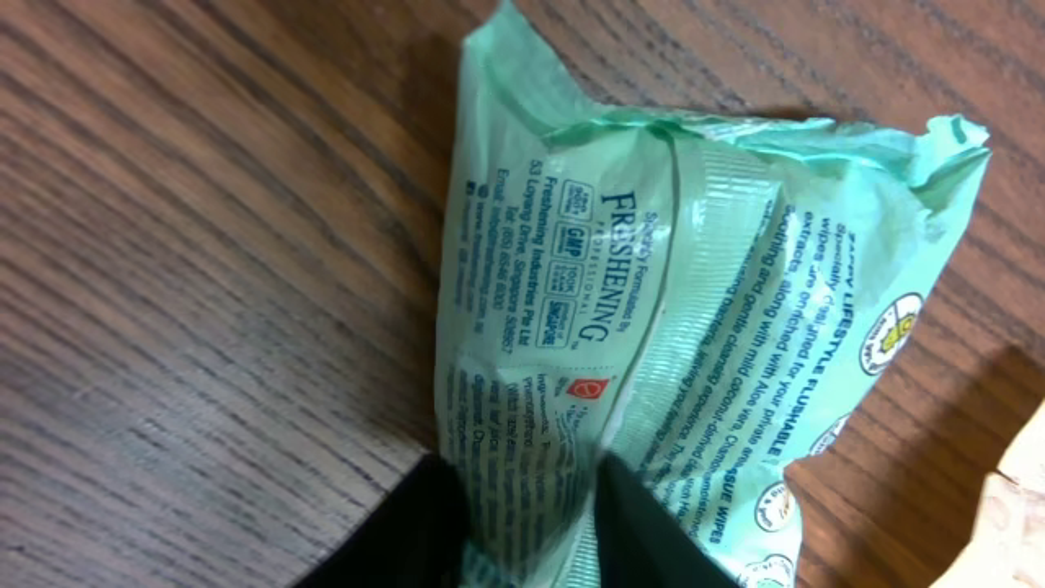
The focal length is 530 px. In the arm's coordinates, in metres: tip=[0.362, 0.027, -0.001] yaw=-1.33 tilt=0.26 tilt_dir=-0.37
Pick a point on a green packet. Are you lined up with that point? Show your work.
Green packet: pixel (694, 255)
Going straight down, the gripper lands at: (519, 483)
Error right in the image ≈ 0.027 m
Error up in the image ≈ 0.042 m
Image right, in the arm's axes = (cos(yaw), sin(yaw)) = (cos(-1.33), sin(-1.33)) = (0.238, -0.971)
Image up, in the arm's axes = (-sin(yaw), cos(yaw)) = (0.971, 0.238)
Move = error right · image right + error up · image up = 0.027 · (0.238, -0.971) + 0.042 · (0.971, 0.238) = (0.047, -0.016) m
Target = tip + move = (0.362, 0.027) + (0.047, -0.016) = (0.409, 0.011) m
Length of the move = √(0.047² + (-0.016)²) = 0.050 m
Lined up (within 0.02 m)? 0.050 ≥ 0.02, so no
